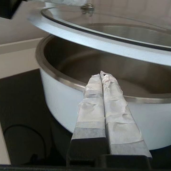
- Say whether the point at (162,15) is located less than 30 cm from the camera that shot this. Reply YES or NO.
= NO
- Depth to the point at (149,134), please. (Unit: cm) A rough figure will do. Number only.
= 20
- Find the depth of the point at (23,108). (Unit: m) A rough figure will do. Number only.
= 0.31
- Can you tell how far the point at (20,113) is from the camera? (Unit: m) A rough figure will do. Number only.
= 0.30
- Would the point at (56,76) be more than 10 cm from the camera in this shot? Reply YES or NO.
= YES
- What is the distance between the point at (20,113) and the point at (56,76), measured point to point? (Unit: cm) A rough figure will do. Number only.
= 15
